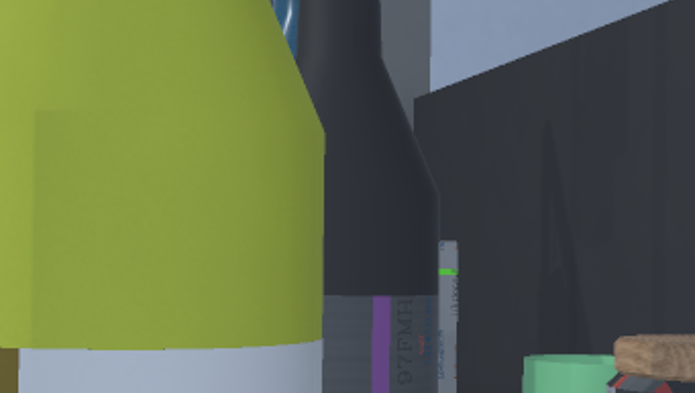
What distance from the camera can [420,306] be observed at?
48.8 centimetres

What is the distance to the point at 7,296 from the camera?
204mm

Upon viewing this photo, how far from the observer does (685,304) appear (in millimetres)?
995

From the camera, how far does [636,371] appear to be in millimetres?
576

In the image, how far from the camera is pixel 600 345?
1.14m

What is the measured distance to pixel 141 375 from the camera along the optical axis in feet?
0.67

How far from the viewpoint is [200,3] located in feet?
0.72

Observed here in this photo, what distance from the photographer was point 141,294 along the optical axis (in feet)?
0.67
